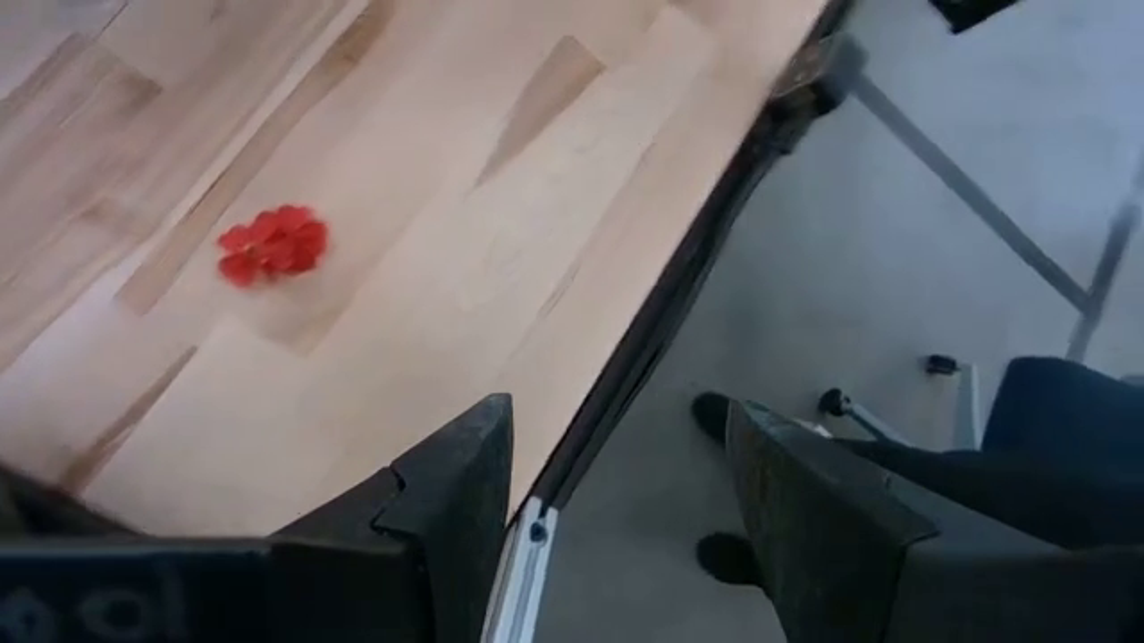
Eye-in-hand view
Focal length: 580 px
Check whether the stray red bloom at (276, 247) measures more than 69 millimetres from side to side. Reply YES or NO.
NO.
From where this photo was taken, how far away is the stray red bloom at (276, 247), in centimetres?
28.8
